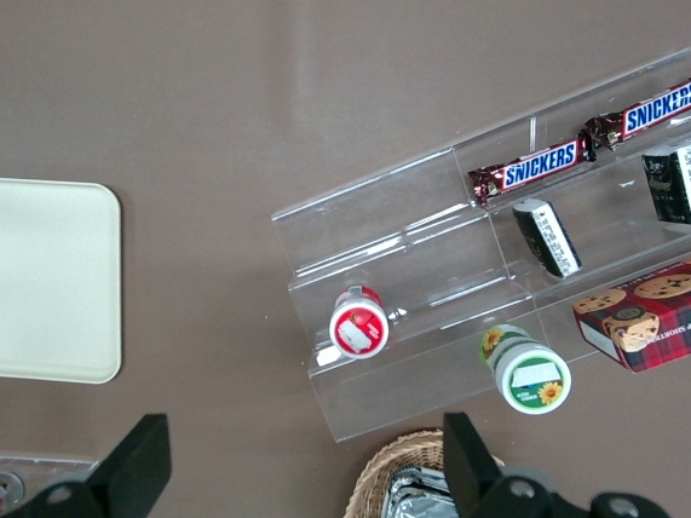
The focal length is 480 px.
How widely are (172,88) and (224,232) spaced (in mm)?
179

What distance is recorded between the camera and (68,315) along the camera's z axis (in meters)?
0.611

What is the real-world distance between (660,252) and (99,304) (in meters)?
0.658

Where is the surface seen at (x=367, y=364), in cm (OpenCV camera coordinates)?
(2.6, 12.5, 56.8)

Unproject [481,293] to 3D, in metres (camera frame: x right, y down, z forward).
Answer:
(0.162, 0.041, 0.577)

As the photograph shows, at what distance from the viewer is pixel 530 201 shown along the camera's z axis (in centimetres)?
46.0

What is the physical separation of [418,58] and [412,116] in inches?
2.51

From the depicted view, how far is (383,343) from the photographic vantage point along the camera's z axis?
40.2 cm

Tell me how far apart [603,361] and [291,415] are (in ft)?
1.267

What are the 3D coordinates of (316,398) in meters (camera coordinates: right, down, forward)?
(-0.037, 0.178, 0.612)

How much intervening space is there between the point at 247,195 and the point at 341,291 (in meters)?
0.162

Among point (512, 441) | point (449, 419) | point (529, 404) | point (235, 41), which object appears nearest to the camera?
point (449, 419)

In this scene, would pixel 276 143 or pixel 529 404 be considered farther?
pixel 276 143

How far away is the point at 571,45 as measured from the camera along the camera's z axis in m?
0.539

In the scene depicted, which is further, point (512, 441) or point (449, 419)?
point (512, 441)

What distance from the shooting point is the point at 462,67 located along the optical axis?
544mm

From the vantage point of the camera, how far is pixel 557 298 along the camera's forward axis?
1.625ft

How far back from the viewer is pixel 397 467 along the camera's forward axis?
0.595 metres

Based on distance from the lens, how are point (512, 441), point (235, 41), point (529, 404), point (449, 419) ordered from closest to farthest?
1. point (449, 419)
2. point (529, 404)
3. point (235, 41)
4. point (512, 441)

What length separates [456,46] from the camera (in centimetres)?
54.1

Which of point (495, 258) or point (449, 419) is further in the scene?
point (495, 258)

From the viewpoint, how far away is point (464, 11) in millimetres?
534

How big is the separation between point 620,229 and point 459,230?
7.22 inches
